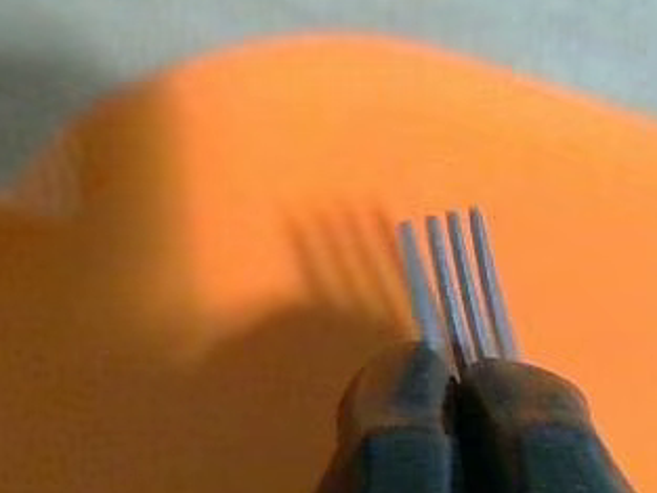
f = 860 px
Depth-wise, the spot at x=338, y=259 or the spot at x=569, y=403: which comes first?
The spot at x=569, y=403
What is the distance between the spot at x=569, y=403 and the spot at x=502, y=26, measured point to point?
14.9 centimetres
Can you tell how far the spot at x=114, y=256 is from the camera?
13.2 centimetres
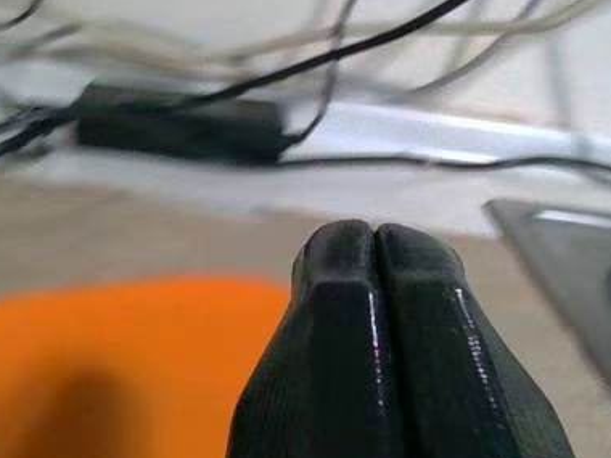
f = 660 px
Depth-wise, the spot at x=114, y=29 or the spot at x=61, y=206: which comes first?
The spot at x=61, y=206
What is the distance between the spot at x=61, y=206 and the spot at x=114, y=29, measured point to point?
16.3 centimetres
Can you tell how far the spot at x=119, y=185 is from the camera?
37.2 centimetres
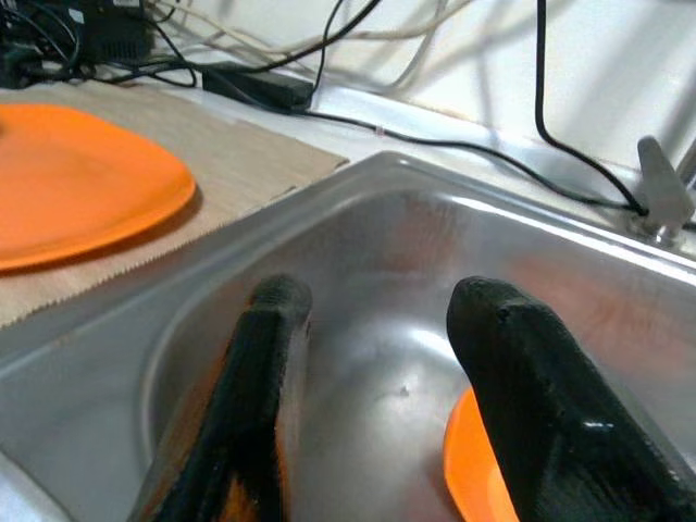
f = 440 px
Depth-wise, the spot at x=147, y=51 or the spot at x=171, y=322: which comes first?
The spot at x=171, y=322
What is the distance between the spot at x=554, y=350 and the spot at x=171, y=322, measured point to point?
18.9 centimetres
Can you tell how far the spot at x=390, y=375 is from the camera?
42.9 centimetres
